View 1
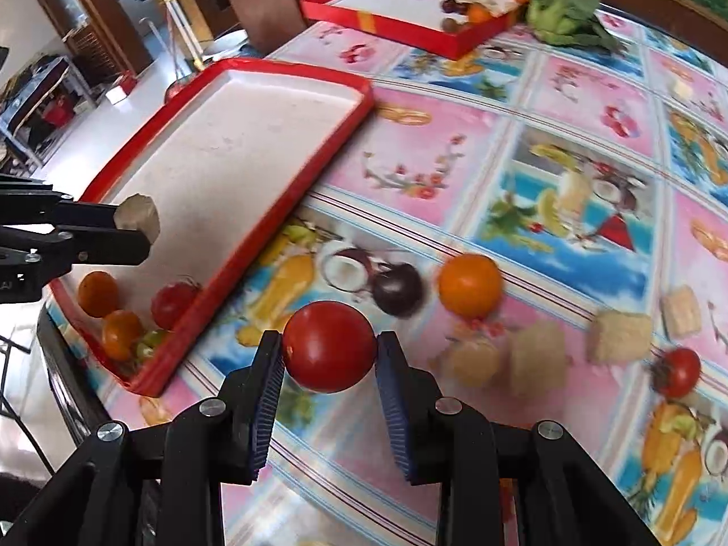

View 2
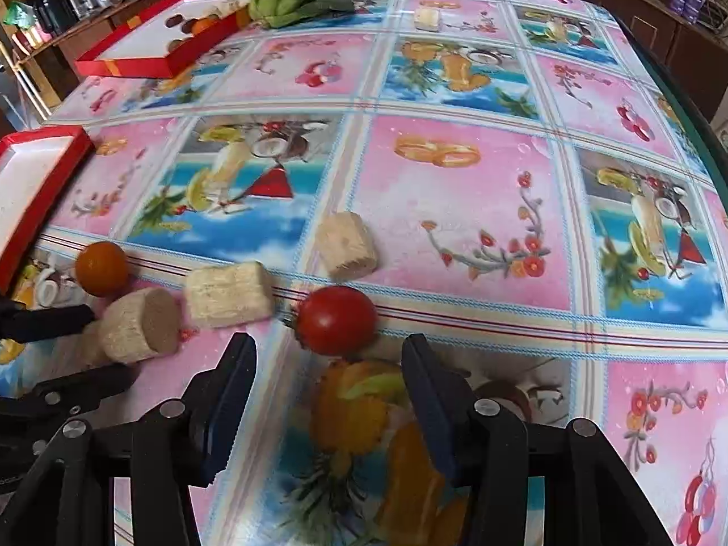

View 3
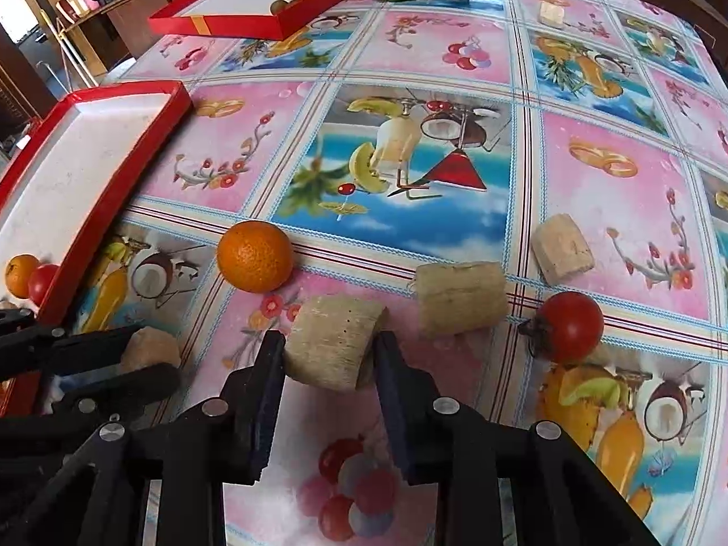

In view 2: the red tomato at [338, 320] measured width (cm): 3.5
